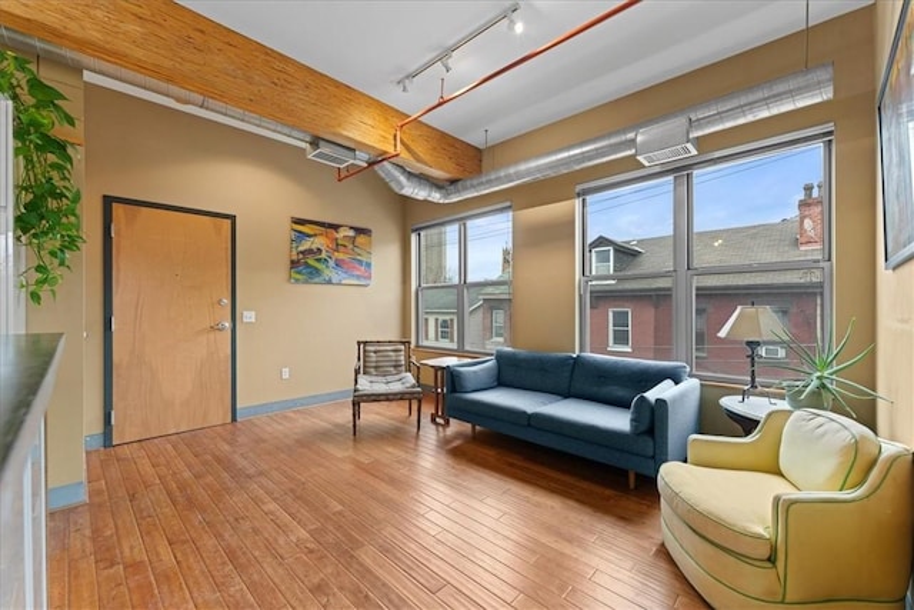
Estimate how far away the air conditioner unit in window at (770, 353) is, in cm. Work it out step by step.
Edges: (758, 352), (786, 353)
Real size ≈ 21.3 cm
Size in pixels = √((786 − 758)² + (353 − 352)²) = 28 px
Focal length ≈ 400 px
Depth = focal length × real size / size in pixels = 400 × 21.3 / 28 = 304.3 cm
